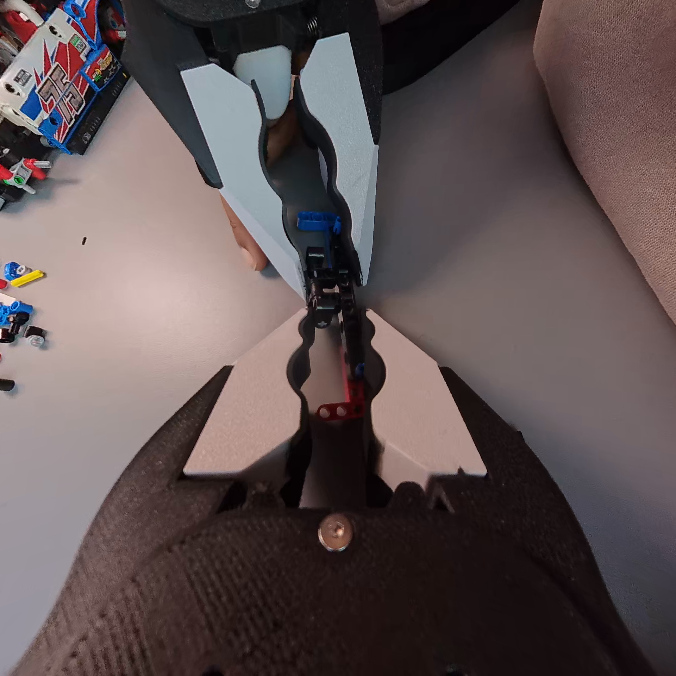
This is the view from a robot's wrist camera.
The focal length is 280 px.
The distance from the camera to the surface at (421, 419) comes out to 76 mm.
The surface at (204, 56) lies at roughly 108 mm from the camera.
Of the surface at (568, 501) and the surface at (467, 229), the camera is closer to the surface at (568, 501).
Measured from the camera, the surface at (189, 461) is 65 mm away.
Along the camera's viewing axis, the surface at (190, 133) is 113 mm out.
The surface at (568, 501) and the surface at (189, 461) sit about 144 mm from each other.
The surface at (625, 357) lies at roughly 128 mm from the camera.
